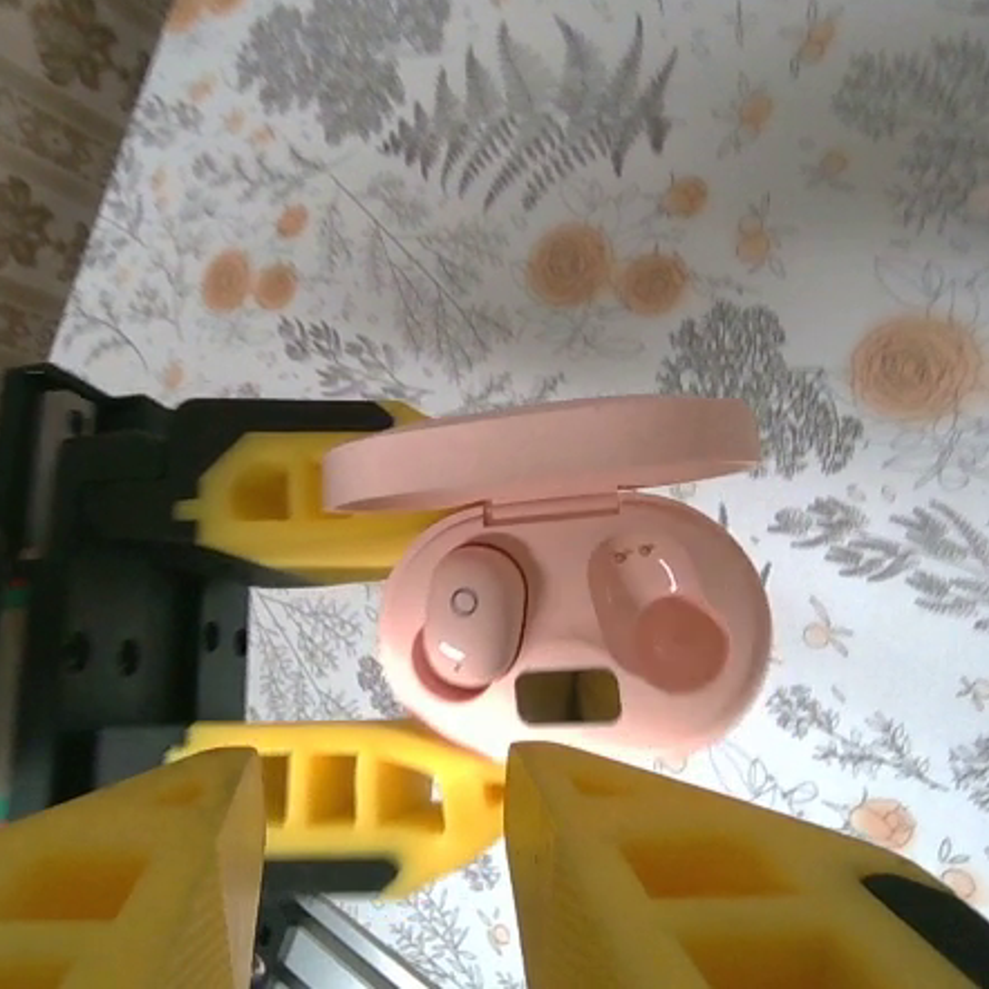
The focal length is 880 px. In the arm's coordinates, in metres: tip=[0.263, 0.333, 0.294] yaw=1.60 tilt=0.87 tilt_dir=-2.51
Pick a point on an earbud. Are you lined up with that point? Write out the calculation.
Earbud: pixel (473, 629)
Spot straight below the gripper: (807, 695)
Offset right in the image ~ -0.008 m
Offset up in the image ~ 0.017 m
Image right, in the arm's axes = (cos(yaw), sin(yaw)) = (cos(1.60), sin(1.60)) = (-0.029, 1.000)
Image up, in the arm's axes = (-sin(yaw), cos(yaw)) = (-1.000, -0.029)
Move = offset right * image right + offset up * image up = -0.008 * (-0.029, 1.000) + 0.017 * (-1.000, -0.029) = (-0.017, -0.008) m
Goal = tip + move = (0.263, 0.333) + (-0.017, -0.008) = (0.246, 0.325) m
Distance to move = sqrt((-0.017)**2 + (-0.008)**2) = 0.019 m
Lined up (within 0.02 m)? 0.019 < 0.02, so yes
